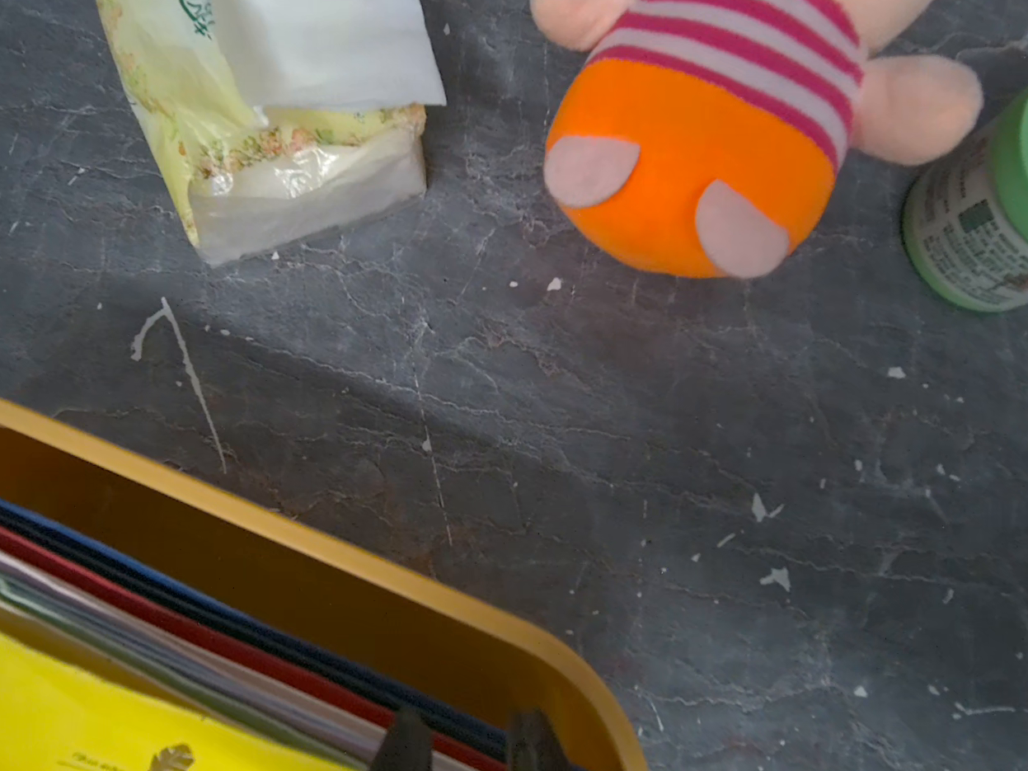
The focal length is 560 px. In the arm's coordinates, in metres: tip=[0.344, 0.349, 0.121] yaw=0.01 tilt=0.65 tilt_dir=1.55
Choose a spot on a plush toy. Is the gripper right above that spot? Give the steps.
Plush toy: pixel (724, 98)
Spot straight below the gripper: (479, 626)
Error right in the image ~ 0.068 m
Error up in the image ~ 0.146 m
Image right, in the arm's axes = (cos(yaw), sin(yaw)) = (cos(0.01), sin(0.01)) = (1.000, 0.010)
Image up, in the arm's axes = (-sin(yaw), cos(yaw)) = (-0.010, 1.000)
Move = error right * image right + error up * image up = 0.068 * (1.000, 0.010) + 0.146 * (-0.010, 1.000) = (0.067, 0.147) m
New position = tip + move = (0.344, 0.349) + (0.067, 0.147) = (0.411, 0.496) m
Distance to move = sqrt(0.067**2 + 0.147**2) = 0.162 m
Lined up (within 0.02 m)? 0.162 >= 0.02, so no
